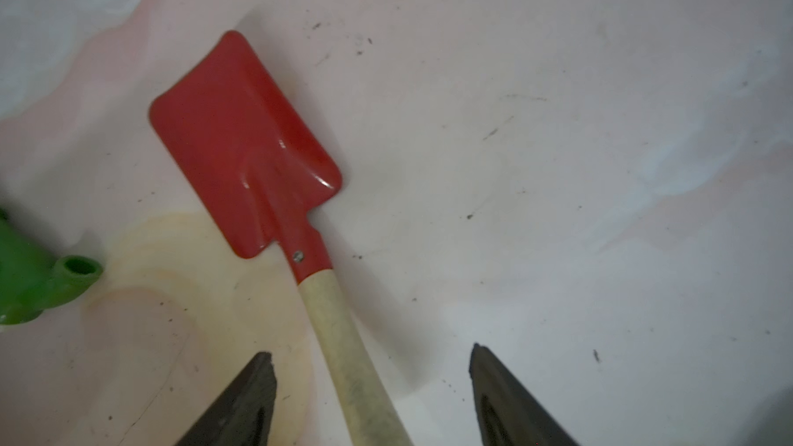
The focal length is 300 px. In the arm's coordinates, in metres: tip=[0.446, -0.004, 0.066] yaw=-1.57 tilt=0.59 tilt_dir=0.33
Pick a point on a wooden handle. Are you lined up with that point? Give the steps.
Wooden handle: at (383, 445)
Where the gripper would land: (392, 320)
Gap right in the image ≈ 0.004 m
Gap up in the image ≈ -0.025 m
Image right, in the arm's axes = (cos(yaw), sin(yaw)) = (cos(-1.57), sin(-1.57)) = (0.001, -1.000)
Image up, in the arm's axes = (-sin(yaw), cos(yaw)) = (1.000, 0.001)
Move = gap right × image right + gap up × image up = 0.004 × (0.001, -1.000) + (-0.025) × (1.000, 0.001) = (-0.025, -0.004) m
New position = tip + move = (0.446, -0.004) + (-0.025, -0.004) = (0.421, -0.008) m
Length of the move = √((-0.025)² + (-0.004)²) = 0.025 m
Lined up (within 0.02 m)? 0.025 ≥ 0.02, so no
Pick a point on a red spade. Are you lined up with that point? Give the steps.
Red spade: at (257, 166)
Where the gripper would land: (392, 320)
Gap right in the image ≈ -0.065 m
Gap up in the image ≈ 0.069 m
Image right, in the arm's axes = (cos(yaw), sin(yaw)) = (cos(-1.57), sin(-1.57)) = (0.001, -1.000)
Image up, in the arm's axes = (-sin(yaw), cos(yaw)) = (1.000, 0.001)
Move = gap right × image right + gap up × image up = -0.065 × (0.001, -1.000) + 0.069 × (1.000, 0.001) = (0.069, 0.065) m
New position = tip + move = (0.446, -0.004) + (0.069, 0.065) = (0.515, 0.061) m
Length of the move = √(0.069² + 0.065²) = 0.095 m
Lined up (within 0.02 m)? 0.095 ≥ 0.02, so no
